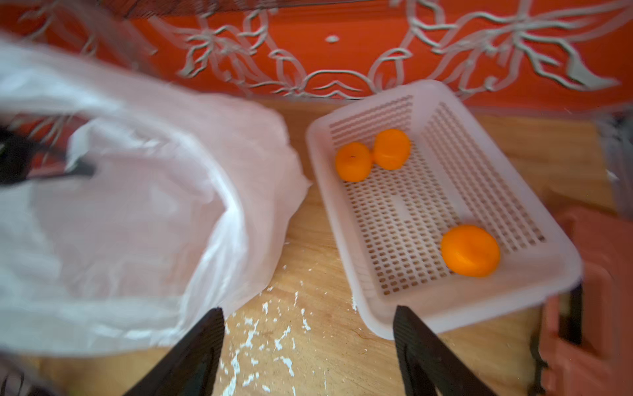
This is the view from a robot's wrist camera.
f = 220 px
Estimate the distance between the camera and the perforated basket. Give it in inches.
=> 15.7
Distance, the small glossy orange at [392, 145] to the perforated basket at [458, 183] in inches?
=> 5.2
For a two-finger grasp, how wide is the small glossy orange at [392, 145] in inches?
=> 2.6
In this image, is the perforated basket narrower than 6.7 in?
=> no
